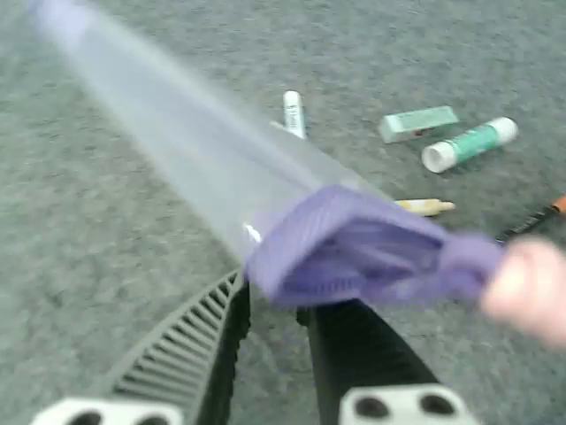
[request] The spot at pixel 126,173 — depth?
[reply] 10.2 inches
[request] I'd like to know how much farther the spot at pixel 202,48 is than the spot at pixel 492,350 from where the camera is.
[reply] 3.8 inches
[request] distance camera the spot at pixel 493,61
[reply] 15.0 inches
[request] I want to know how far the spot at pixel 478,316 is from the camera.
[reply] 9.6 inches
[request] camera to the spot at pixel 251,75 distance pls
[reply] 12.8 inches
[request] The spot at pixel 336,343: more than 5 inches from the lens or not?
[reply] no
[request] How far do you reckon the spot at pixel 251,75 is from the spot at pixel 492,350?
[reply] 10.1 inches
